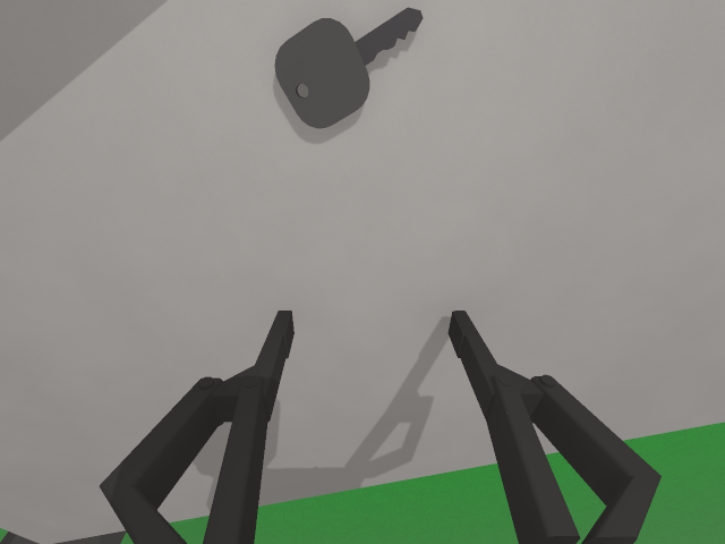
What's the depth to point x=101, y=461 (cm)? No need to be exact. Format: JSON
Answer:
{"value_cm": 22}
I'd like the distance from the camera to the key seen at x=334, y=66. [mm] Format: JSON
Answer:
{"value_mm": 97}
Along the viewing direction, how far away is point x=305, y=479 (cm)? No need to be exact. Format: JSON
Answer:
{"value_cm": 25}
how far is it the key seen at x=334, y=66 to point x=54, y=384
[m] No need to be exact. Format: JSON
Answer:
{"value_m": 0.22}
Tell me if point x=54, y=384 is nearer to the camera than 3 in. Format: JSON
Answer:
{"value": false}
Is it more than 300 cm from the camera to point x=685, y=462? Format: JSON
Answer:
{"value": false}
